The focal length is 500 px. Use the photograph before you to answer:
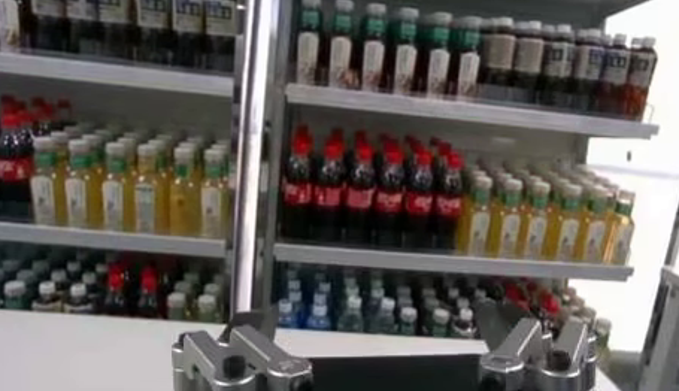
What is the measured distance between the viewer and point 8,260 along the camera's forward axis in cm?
127.9

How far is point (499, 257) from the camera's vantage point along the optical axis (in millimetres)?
1165

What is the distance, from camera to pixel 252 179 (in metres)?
0.986

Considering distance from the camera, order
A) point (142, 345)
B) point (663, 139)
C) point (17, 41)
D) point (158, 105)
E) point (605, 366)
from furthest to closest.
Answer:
point (663, 139) → point (158, 105) → point (605, 366) → point (17, 41) → point (142, 345)

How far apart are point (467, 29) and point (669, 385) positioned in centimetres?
90.6

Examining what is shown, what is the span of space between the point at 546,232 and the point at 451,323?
0.320 m

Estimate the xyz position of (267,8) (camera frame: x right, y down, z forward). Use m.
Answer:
(-0.134, -0.354, 0.951)

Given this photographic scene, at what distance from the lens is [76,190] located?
1.108m

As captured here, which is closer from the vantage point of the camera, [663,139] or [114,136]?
[114,136]

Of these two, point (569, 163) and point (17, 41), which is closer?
point (17, 41)

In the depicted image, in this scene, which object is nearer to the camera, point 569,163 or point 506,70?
point 506,70

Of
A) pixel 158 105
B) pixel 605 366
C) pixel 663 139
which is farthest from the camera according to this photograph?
pixel 663 139

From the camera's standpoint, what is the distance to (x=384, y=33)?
1.113 m

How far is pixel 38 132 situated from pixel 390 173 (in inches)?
31.29

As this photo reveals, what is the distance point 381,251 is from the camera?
113.4 cm

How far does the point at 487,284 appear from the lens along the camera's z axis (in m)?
1.359

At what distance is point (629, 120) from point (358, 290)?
0.775 meters

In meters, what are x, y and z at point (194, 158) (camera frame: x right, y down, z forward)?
(-0.322, -0.081, 1.128)

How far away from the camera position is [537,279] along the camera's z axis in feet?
4.391

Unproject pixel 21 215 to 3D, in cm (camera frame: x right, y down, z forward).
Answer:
(-70.2, 4.5, 113.0)

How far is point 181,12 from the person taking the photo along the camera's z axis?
1.076 m

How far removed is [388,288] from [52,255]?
88.8 cm

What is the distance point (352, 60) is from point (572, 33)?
1.673ft
